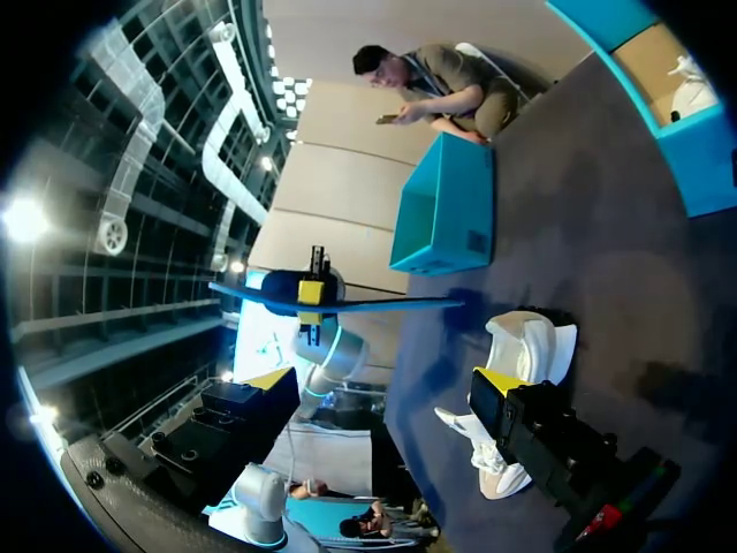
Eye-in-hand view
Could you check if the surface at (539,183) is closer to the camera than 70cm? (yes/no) Yes
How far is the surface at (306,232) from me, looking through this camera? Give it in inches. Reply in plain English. The surface at (306,232) is at a depth of 84.5in.
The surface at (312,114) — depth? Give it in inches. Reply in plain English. The range from the camera to the surface at (312,114) is 81.0in.
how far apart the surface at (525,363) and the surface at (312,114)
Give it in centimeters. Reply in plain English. From the surface at (525,363) to the surface at (312,114) it is 278.6cm.
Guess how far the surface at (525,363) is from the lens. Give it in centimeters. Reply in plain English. The camera is separated from the surface at (525,363) by 28.9cm.
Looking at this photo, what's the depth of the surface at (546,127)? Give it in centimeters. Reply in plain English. Relative to the camera, the surface at (546,127) sits at a depth of 30.9cm.
